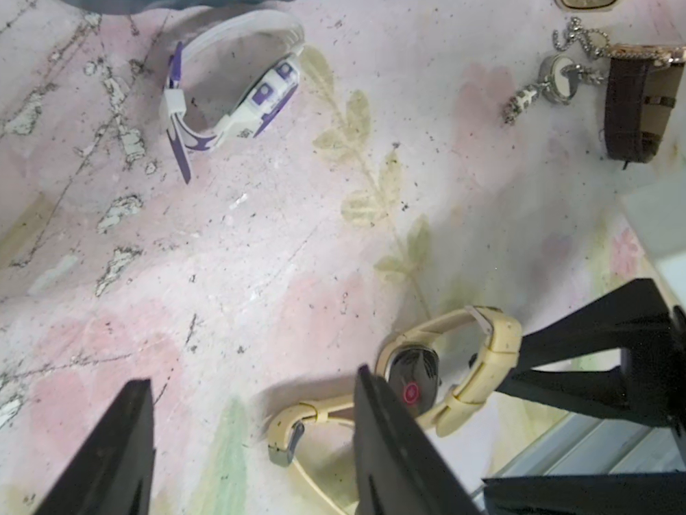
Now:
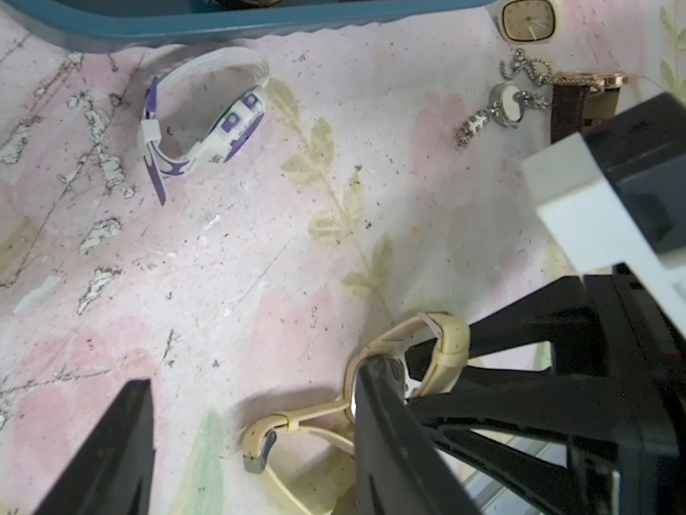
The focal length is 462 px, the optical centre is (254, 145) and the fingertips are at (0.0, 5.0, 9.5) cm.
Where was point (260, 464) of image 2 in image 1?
[286, 456]
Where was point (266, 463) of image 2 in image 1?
[292, 456]
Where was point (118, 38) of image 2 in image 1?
out of view
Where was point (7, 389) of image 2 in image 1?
[22, 372]
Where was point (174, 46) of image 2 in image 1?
[200, 9]
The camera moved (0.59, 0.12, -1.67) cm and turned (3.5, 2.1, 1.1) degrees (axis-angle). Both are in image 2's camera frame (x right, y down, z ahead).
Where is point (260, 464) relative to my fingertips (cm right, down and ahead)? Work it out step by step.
Match in image 1: (286, 456)
Lens distortion: small
Without the rotation = (286, 456) rotated by (-3.5, -2.1, -1.1) degrees = (277, 498)
Disparity in y = 498 - 464 = 34 px
Pixels from centre = 498 - 145 = 353 px
Depth = (focal length * move down - pixels from centre * move ahead) / disparity = (462 * 0.12 - 353 * (-1.67)) / 34 = (55.44 - (-589.51)) / 34 = 644.95 / 34 = 19.0 cm
Right of the camera ~ 0.2 cm
Down from the camera ~ 12.3 cm
From the fingertips = (right, down, depth) - fingertips = (0.2, 12.3, 19.0) - (0.0, 5.0, 9.5) = (0.2, 7.3, 9.5) cm
Between the fingers? no
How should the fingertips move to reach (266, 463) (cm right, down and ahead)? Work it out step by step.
Match in image 1: (292, 456)
Lens distortion: small
Without the rotation = (292, 456) rotated by (-3.5, -2.1, -1.1) degrees = (283, 497)
Disparity in y = 497 - 463 = 34 px
Pixels from centre = 497 - 145 = 352 px
Depth = (focal length * move down - pixels from centre * move ahead) / disparity = (462 * 0.12 - 352 * (-1.67)) / 34 = (55.44 - (-587.84)) / 34 = 643.28 / 34 = 18.9 cm
Right of the camera ~ 0.5 cm
Down from the camera ~ 12.2 cm
From the fingertips = (right, down, depth) - fingertips = (0.5, 12.2, 18.9) - (0.0, 5.0, 9.5) = (0.5, 7.2, 9.4) cm
Between the fingers? no
